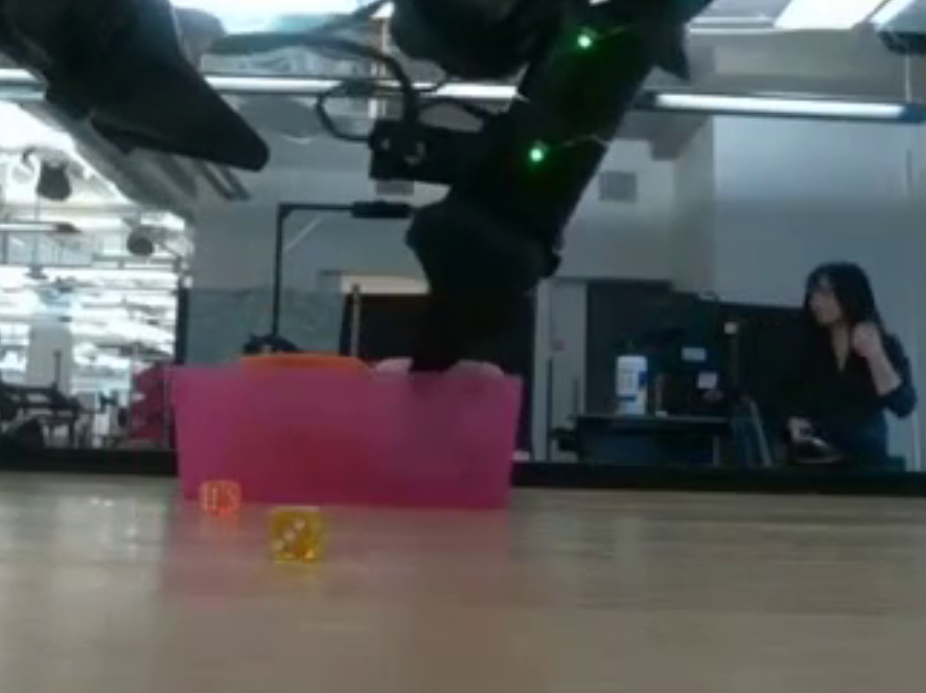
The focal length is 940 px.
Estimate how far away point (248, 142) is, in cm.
43.9
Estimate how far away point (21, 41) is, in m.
0.349
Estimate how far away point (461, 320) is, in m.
0.482
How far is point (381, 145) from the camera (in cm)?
46.9
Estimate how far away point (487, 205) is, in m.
0.481
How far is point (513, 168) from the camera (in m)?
0.474
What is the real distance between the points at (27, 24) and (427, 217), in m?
0.173
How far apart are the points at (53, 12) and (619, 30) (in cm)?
25.4
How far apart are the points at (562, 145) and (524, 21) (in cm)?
6.8
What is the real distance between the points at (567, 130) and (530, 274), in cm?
9.2
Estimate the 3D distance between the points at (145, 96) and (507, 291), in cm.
18.5
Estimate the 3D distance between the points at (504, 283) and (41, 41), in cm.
20.7
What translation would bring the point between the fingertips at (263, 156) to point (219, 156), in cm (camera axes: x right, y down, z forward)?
-2.1, 0.0, 0.2
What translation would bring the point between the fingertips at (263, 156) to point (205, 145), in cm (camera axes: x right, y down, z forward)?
-2.3, -0.2, -1.8
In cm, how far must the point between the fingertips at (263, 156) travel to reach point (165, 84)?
5.4
